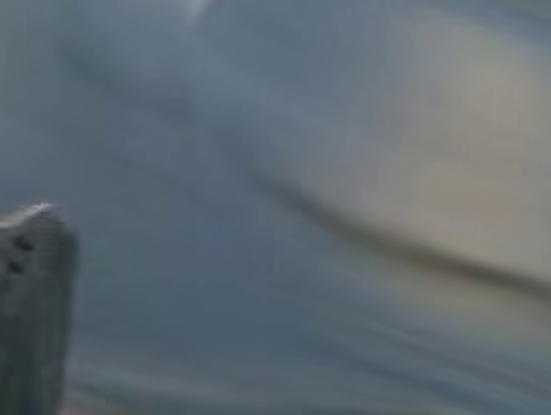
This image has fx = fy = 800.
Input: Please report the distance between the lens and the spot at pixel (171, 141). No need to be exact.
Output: around 12 inches
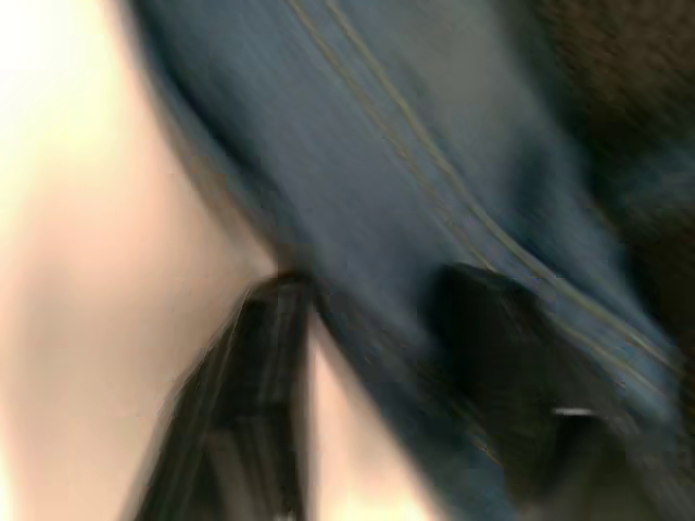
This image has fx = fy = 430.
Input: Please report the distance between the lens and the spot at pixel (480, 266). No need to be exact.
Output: around 4 inches
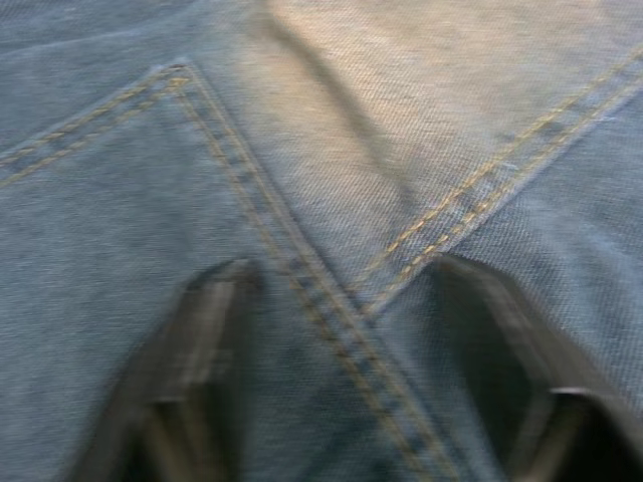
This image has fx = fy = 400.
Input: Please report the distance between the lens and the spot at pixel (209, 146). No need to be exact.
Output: around 5 inches
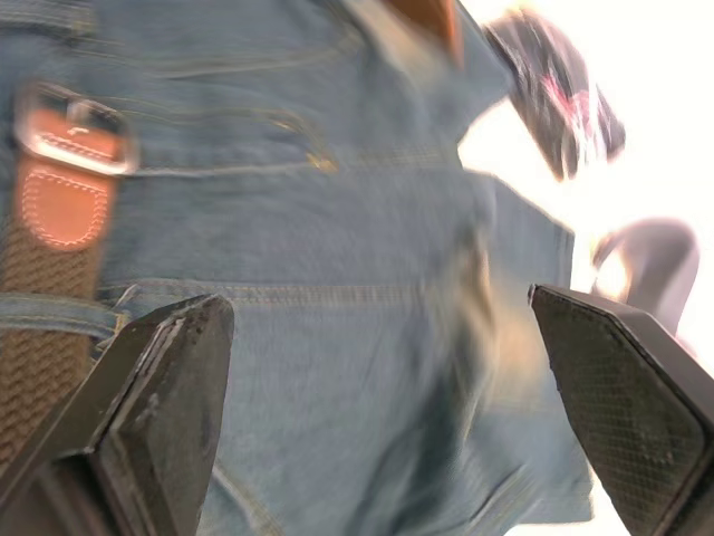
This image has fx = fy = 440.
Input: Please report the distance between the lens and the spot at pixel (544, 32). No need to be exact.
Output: around 20 inches
